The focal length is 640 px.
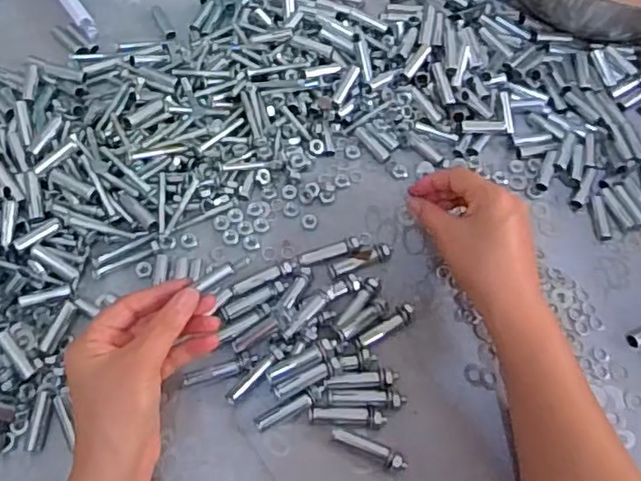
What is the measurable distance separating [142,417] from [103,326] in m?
0.063

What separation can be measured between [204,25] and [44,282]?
0.295m

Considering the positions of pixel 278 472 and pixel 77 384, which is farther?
pixel 278 472

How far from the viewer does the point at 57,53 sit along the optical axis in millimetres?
582

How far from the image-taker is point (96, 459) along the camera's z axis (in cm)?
36.3

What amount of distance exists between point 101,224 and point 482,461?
0.334m

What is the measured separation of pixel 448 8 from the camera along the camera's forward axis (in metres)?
0.638

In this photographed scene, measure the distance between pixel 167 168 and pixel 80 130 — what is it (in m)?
0.084

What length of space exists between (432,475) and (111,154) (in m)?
0.342

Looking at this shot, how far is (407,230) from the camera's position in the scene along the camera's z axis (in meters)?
0.541

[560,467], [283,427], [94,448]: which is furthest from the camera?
[283,427]

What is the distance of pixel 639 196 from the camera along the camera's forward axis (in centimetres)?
57.1

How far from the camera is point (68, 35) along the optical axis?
590 millimetres

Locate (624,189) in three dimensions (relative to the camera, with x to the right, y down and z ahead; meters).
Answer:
(0.265, -0.046, 0.573)

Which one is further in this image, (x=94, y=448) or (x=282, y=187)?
(x=282, y=187)

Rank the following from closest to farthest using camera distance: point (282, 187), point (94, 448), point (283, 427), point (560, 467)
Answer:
1. point (94, 448)
2. point (560, 467)
3. point (283, 427)
4. point (282, 187)

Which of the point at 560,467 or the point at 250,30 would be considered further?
the point at 250,30

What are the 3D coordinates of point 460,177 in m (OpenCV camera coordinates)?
(0.103, -0.048, 0.478)

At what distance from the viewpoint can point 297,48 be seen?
57.5 centimetres

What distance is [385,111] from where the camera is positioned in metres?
0.572

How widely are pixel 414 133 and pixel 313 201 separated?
0.381 feet

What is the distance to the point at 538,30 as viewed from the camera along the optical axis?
63.0 centimetres

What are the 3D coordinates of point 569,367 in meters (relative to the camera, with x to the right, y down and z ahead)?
(0.160, 0.081, 0.430)
